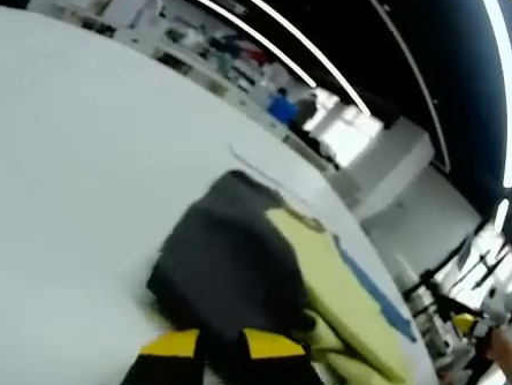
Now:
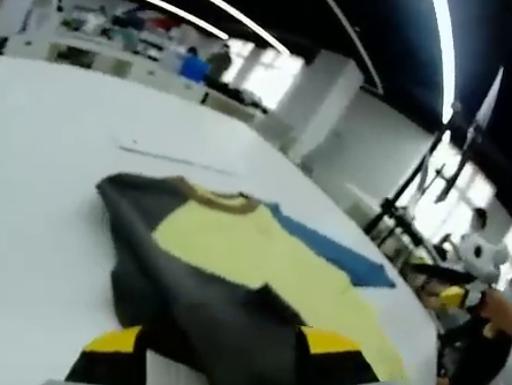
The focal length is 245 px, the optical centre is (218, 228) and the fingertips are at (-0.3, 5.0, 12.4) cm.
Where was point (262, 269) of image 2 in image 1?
[319, 279]
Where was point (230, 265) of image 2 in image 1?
[301, 265]
